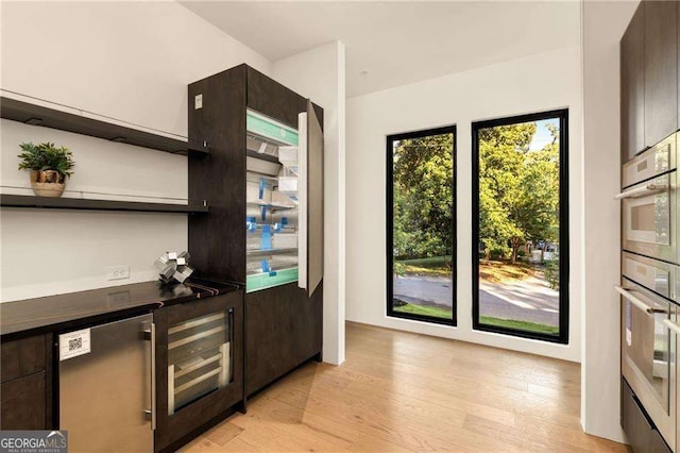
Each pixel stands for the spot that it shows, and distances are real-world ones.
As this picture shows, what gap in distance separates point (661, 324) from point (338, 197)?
7.24 ft

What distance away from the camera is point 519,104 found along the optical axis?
319cm

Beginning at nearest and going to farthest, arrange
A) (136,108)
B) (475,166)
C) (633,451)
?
1. (633,451)
2. (136,108)
3. (475,166)

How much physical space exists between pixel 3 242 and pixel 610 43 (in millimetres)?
3529

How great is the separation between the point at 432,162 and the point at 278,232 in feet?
6.96

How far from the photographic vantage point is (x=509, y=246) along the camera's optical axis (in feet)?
11.0

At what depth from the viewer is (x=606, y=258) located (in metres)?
1.89

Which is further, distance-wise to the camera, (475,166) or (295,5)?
(475,166)

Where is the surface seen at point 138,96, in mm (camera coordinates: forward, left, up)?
(2193, 1399, 904)

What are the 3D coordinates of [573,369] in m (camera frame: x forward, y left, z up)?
(2.83, -2.09, -1.28)

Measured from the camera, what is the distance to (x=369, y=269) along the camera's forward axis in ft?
13.5

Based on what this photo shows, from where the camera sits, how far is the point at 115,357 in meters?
1.50

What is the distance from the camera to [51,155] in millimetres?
1659

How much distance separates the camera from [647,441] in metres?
1.44

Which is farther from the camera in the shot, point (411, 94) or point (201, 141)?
point (411, 94)

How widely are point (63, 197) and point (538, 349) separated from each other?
157 inches

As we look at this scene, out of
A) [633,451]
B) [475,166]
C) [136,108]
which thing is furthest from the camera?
[475,166]

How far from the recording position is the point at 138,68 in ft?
7.19

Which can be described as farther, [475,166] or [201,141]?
[475,166]

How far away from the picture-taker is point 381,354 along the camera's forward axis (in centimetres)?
314

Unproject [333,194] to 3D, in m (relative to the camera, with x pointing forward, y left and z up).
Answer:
(2.93, 0.06, 0.30)

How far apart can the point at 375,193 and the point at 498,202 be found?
142 cm

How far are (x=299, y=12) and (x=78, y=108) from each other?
1.72 metres
